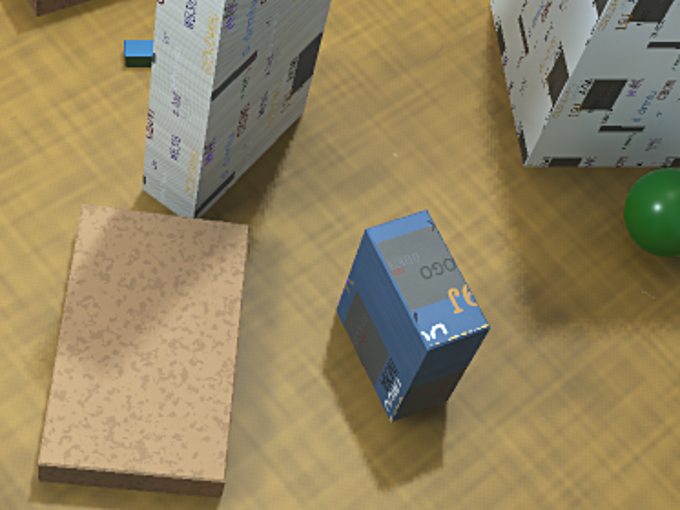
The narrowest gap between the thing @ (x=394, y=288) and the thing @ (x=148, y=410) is 3.8 centimetres.
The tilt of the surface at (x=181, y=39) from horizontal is 90 degrees.
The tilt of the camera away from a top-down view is 31 degrees.
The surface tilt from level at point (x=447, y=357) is 90 degrees.
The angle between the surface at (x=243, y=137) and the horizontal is 90 degrees.
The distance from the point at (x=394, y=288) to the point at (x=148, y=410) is 9.8 centimetres.
